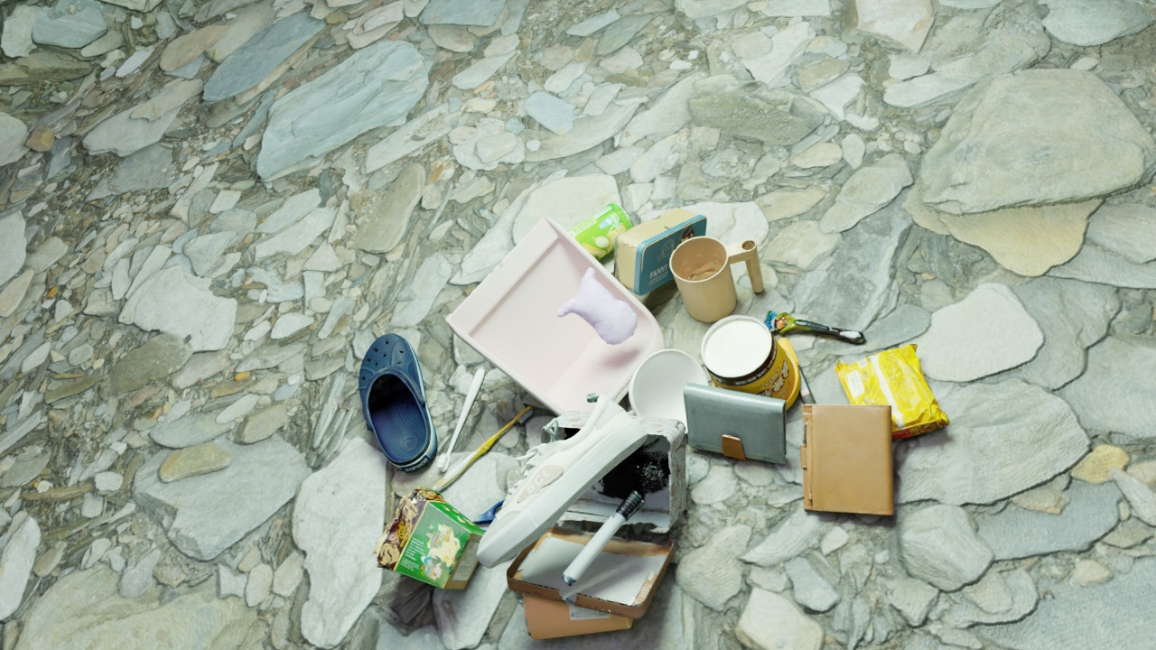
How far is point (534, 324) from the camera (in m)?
1.103
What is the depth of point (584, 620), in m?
0.965
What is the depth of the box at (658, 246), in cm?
124.1
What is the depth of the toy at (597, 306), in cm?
116.0
